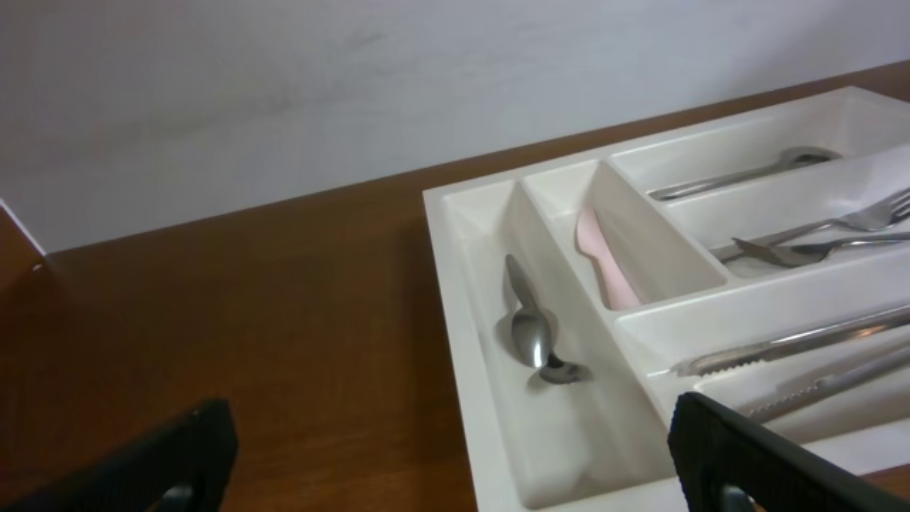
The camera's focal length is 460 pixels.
Q1. Fingertips: closer than 14 cm to the container at x=458, y=327? Answer yes or no.
A1. no

